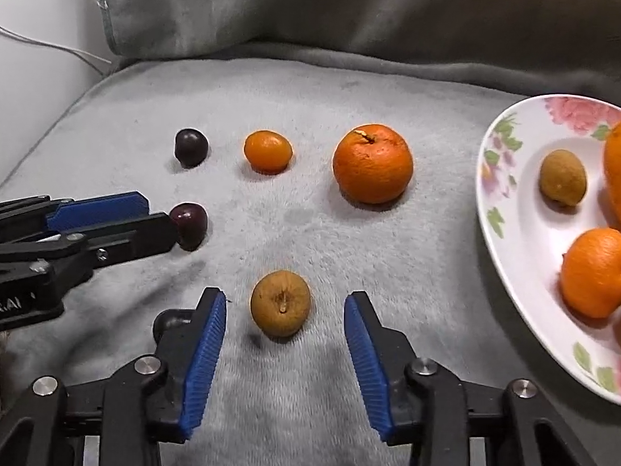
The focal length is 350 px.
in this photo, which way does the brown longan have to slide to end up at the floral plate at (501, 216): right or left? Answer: right
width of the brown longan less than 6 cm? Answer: Yes.
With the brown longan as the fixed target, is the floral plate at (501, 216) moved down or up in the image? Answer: down
